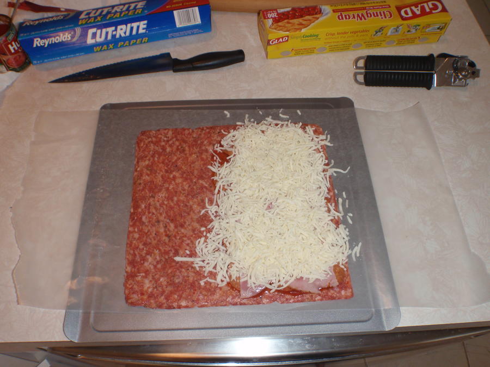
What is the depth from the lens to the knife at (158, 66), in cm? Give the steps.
Edges: (61, 77), (244, 60)
Actual size across the view ~ 31.2 cm
Apparent size = sqrt((244 - 61)**2 + (77 - 60)**2) = 184 px
Focal length ~ 400 px
Distance from the camera = focal length * actual size / apparent size = 400 * 31.2 / 184 = 67.8 cm
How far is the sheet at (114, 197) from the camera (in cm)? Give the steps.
Edges: (67, 295), (397, 295)
Actual size across the view ~ 45.9 cm
Apparent size = 397 - 67 = 330 px
Distance from the camera = focal length * actual size / apparent size = 400 * 45.9 / 330 = 55.6 cm
